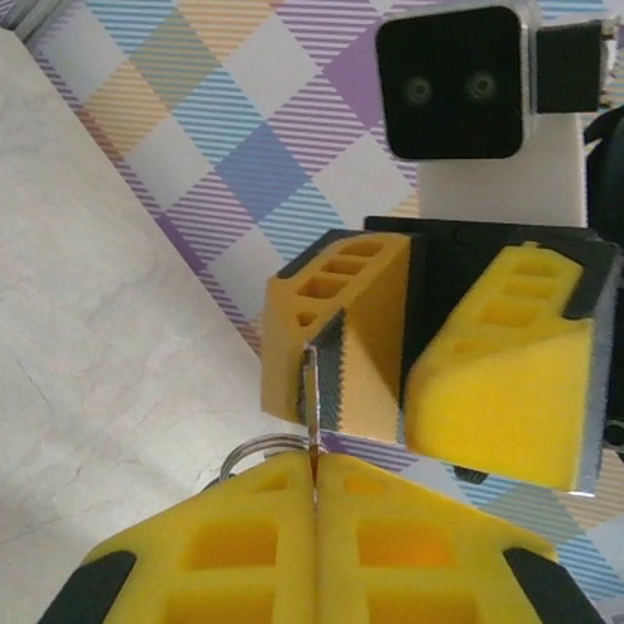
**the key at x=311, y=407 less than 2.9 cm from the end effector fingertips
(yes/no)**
yes

